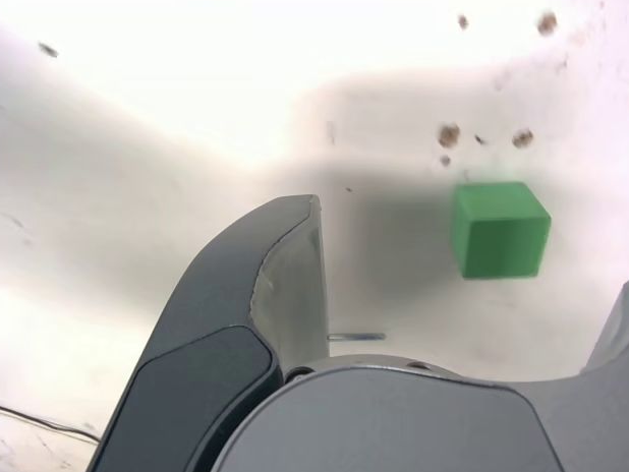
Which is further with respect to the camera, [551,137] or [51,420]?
[51,420]

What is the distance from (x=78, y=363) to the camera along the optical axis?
1.175 feet

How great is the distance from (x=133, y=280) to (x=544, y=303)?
296 millimetres

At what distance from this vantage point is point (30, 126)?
23.1cm

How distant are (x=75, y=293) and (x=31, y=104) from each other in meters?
0.148

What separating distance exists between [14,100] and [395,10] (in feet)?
0.701

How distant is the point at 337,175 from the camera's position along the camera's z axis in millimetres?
234

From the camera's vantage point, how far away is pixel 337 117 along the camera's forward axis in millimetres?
215

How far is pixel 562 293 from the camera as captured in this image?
270mm

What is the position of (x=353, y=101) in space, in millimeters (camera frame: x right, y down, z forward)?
(21, -71, 210)

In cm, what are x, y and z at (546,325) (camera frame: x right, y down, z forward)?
(16.9, 6.5, 28.8)

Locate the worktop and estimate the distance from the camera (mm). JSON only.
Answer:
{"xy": [145, 112], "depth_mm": 221}

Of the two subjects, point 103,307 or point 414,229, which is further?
point 103,307

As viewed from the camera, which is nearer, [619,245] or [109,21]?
[109,21]

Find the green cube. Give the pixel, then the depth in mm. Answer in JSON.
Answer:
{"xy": [498, 230], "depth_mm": 207}

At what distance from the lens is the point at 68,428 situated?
1.389ft

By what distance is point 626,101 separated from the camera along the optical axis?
0.655 feet

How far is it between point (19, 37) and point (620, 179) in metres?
0.334

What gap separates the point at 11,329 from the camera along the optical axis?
338mm
